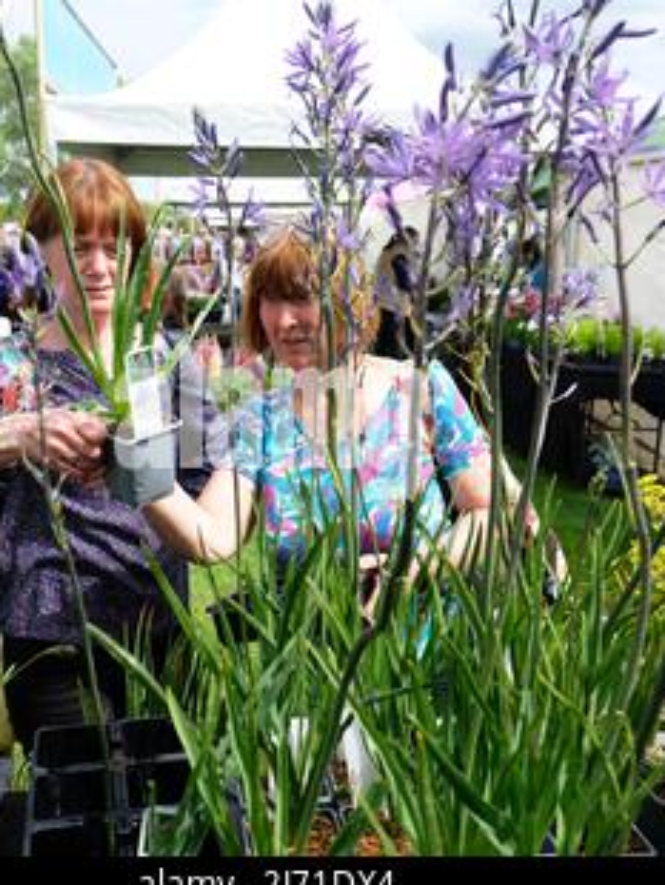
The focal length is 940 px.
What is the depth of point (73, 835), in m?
1.004
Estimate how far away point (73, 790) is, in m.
1.071
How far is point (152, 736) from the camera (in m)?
1.217
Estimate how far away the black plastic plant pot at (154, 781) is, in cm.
112.5
